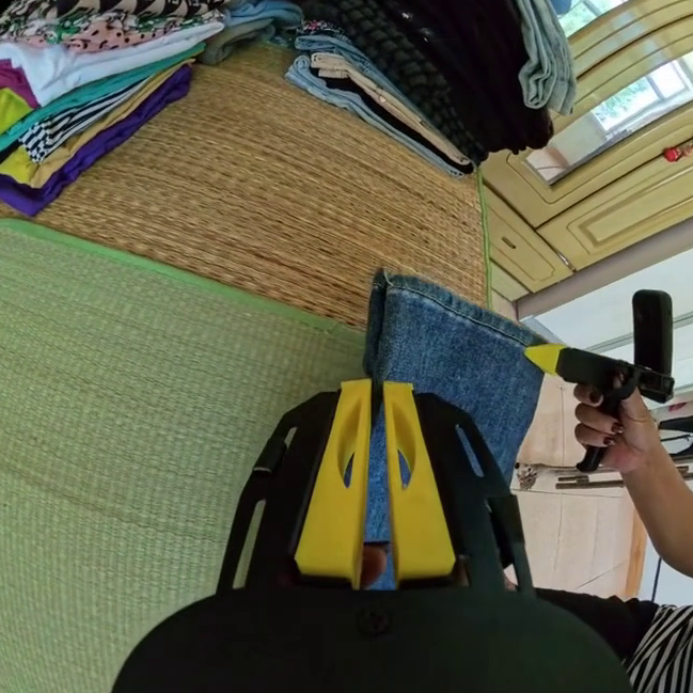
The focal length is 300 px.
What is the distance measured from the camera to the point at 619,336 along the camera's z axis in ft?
6.395

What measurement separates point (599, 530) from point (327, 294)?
3.442 m

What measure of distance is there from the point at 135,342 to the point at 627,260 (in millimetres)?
2371

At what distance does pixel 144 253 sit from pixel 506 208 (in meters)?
1.707

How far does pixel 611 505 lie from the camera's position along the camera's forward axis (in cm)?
212.2

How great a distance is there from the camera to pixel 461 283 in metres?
0.588

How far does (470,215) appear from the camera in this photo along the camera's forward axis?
2.320 ft

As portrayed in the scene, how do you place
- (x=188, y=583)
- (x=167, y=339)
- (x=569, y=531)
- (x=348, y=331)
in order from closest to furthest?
(x=188, y=583), (x=167, y=339), (x=348, y=331), (x=569, y=531)

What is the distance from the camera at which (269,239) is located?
0.441 metres

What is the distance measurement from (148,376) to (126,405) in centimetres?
4.2

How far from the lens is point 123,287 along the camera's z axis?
0.328 metres

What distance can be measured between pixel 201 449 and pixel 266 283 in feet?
0.765

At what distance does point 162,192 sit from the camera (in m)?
0.395

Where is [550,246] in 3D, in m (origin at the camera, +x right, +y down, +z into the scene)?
(1.237, -0.673, 1.569)

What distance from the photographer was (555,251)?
5.224 feet

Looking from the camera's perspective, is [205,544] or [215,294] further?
[215,294]

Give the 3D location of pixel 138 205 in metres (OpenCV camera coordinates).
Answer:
(-0.311, -0.221, 0.372)

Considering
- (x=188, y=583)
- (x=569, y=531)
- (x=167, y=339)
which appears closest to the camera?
(x=188, y=583)

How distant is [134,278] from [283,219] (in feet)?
0.788

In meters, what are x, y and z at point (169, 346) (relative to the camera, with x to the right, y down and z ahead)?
(-0.213, -0.006, 0.331)

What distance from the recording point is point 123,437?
10.82 inches

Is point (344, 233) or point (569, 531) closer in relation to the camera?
point (344, 233)

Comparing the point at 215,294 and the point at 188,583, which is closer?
the point at 188,583
